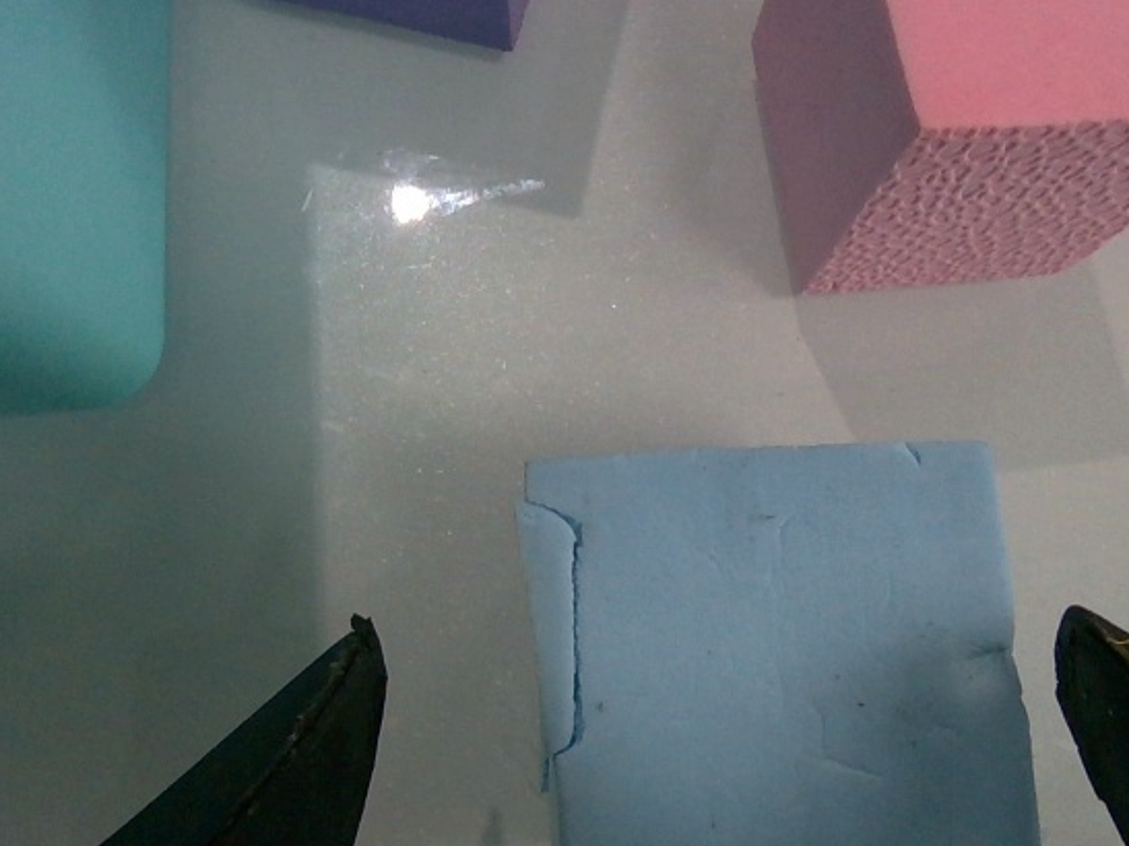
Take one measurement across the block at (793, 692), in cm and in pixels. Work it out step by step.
Physical size ~ 5.5 cm
Edges: (543, 710), (1016, 677)
Size in the image = sqrt((1016 - 543)**2 + (710 - 677)**2) = 474 px
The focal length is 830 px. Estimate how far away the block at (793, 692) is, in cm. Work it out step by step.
Distance = focal length * physical size / size in the image = 830 * 5.5 / 474 = 9.6 cm
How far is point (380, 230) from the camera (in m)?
0.174
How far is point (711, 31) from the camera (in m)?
0.192
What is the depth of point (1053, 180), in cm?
13.3
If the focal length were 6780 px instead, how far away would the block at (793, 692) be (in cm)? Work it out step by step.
Distance = focal length * physical size / size in the image = 6780 * 5.5 / 474 = 78.7 cm
